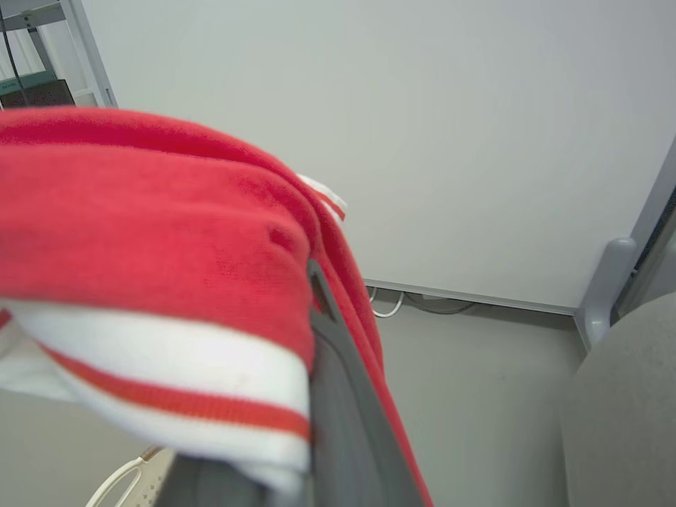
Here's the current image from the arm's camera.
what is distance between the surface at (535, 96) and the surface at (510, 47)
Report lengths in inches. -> 3.0 inches
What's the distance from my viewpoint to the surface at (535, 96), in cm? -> 50.2 centimeters
